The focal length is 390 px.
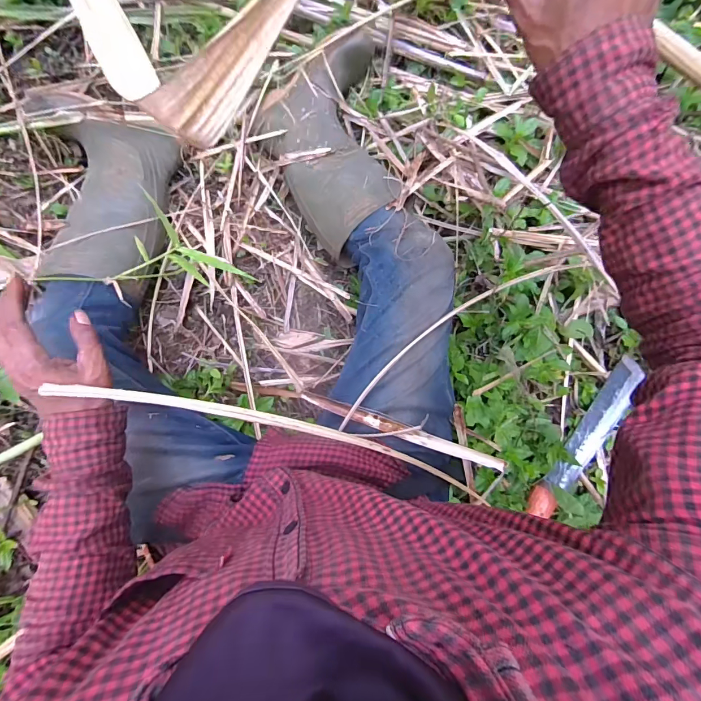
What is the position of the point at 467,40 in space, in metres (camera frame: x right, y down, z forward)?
(0.210, -0.559, 0.712)

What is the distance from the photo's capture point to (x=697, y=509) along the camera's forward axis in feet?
0.64

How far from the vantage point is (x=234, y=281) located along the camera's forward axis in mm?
650

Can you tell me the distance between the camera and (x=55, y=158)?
0.72 meters

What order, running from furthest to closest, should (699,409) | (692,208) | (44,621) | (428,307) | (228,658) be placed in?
(428,307) → (44,621) → (692,208) → (699,409) → (228,658)

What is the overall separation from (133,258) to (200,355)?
176 millimetres

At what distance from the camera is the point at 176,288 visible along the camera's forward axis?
0.68 meters

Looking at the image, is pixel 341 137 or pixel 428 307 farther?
pixel 341 137

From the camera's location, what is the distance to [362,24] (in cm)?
64.3

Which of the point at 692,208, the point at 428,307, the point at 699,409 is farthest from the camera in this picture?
the point at 428,307

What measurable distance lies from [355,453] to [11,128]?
77.4 cm

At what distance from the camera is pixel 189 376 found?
2.036 ft

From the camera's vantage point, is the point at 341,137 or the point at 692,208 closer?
the point at 692,208

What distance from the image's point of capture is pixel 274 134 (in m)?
0.67

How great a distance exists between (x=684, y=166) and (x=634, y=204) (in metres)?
0.03

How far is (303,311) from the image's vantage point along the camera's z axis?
0.68 m

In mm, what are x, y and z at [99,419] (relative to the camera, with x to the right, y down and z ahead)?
(-229, 63, 360)

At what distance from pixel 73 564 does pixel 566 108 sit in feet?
1.73

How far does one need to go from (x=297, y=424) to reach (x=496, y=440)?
0.31 metres

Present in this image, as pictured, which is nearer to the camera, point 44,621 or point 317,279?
point 44,621

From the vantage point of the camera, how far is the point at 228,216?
681 millimetres

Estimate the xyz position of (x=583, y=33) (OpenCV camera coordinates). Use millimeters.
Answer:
(146, -198, 247)

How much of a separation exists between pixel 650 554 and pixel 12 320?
0.46 meters
